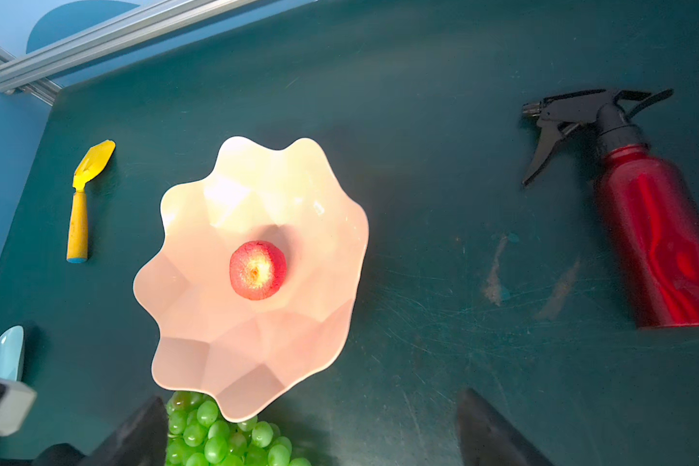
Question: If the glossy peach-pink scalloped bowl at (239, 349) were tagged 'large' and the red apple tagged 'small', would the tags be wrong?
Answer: no

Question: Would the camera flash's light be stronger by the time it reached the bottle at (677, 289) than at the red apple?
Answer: yes

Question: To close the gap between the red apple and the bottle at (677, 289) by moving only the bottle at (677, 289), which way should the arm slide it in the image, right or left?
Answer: left

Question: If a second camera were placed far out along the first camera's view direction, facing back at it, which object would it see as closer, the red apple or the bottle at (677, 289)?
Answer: the red apple

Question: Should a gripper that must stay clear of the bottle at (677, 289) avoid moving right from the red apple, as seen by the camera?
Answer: yes

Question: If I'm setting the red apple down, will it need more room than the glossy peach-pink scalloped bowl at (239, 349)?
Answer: no

